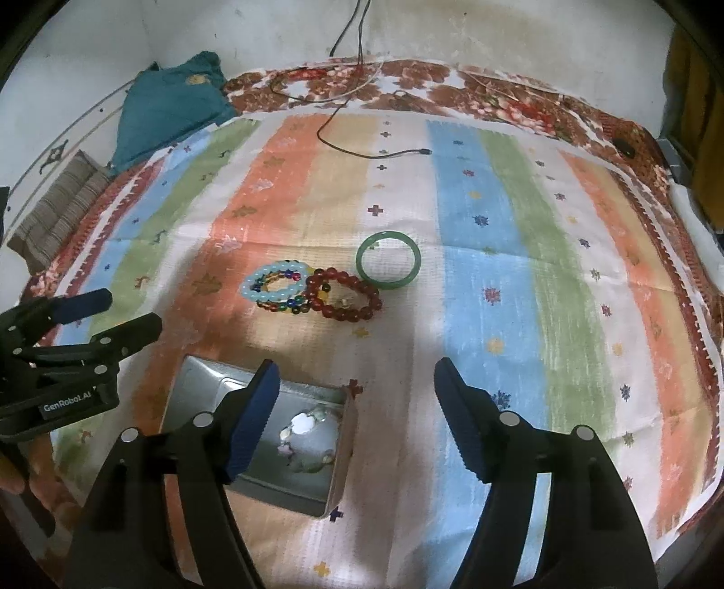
The camera is separated from pixel [588, 249] by 32.0 cm.
Comparing pixel [558, 263] with pixel [454, 136], the nearer to the camera is pixel [558, 263].
Looking at pixel [440, 432] and pixel [143, 344], the camera sits closer to pixel [143, 344].
Relative to pixel [463, 513], pixel [467, 153] is further back by 27.0 cm.
Between pixel [463, 513] and pixel [454, 136], the distance is 60.5 cm.
The straight-line distance between pixel [143, 344] and pixel [558, 263] is 43.9 cm.
